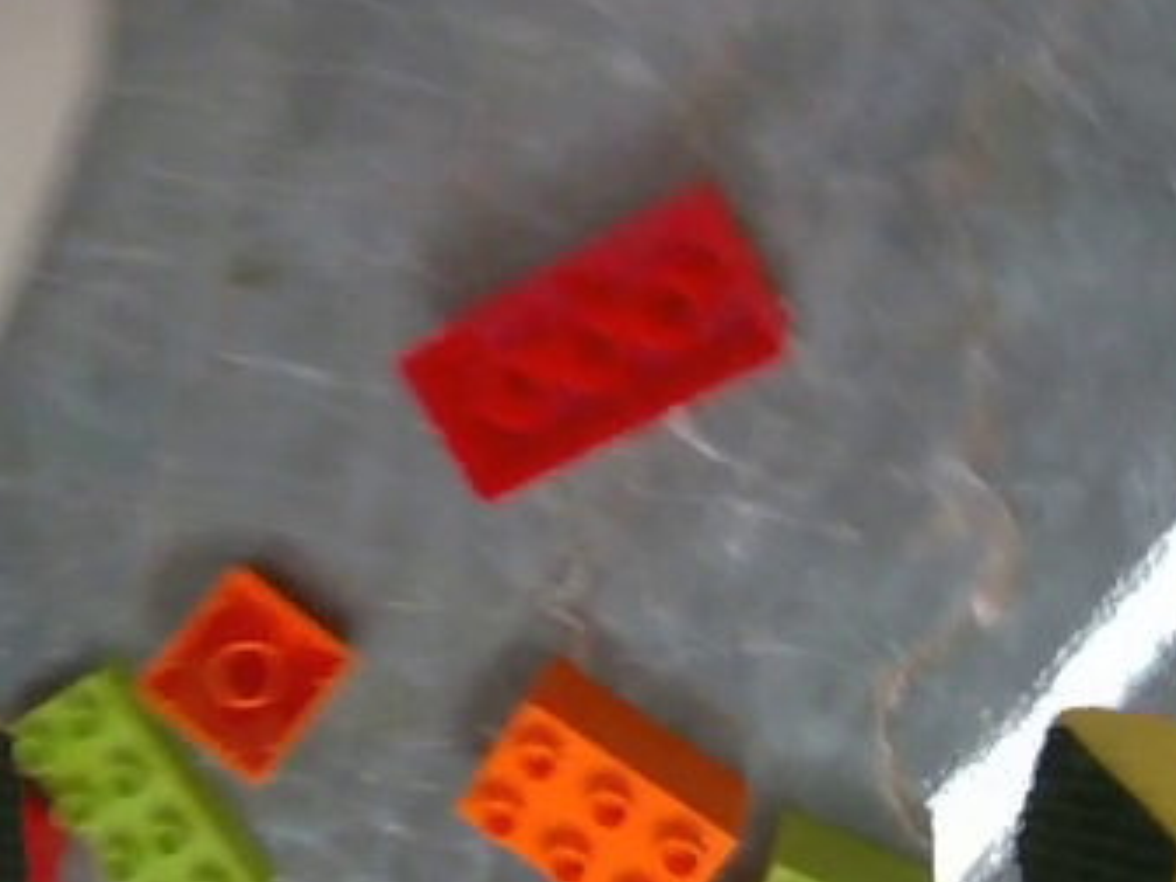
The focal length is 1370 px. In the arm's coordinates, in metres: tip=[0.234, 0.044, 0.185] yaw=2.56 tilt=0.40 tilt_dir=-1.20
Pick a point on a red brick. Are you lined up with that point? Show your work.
Red brick: at (596, 337)
Spot straight below the gripper: (813, 252)
Offset right in the image ≈ -0.034 m
Offset up in the image ≈ -0.013 m
Image right, in the arm's axes = (cos(yaw), sin(yaw)) = (cos(2.56), sin(2.56)) = (-0.836, 0.549)
Image up, in the arm's axes = (-sin(yaw), cos(yaw)) = (-0.549, -0.836)
Move = offset right × image right + offset up × image up = -0.034 × (-0.836, 0.549) + (-0.013) × (-0.549, -0.836) = (0.036, -0.008) m
Target = tip + move = (0.234, 0.044) + (0.036, -0.008) = (0.270, 0.036) m
Length of the move = √(0.036² + (-0.008)²) = 0.037 m
Lined up (within 0.02 m)? 0.037 ≥ 0.02, so no
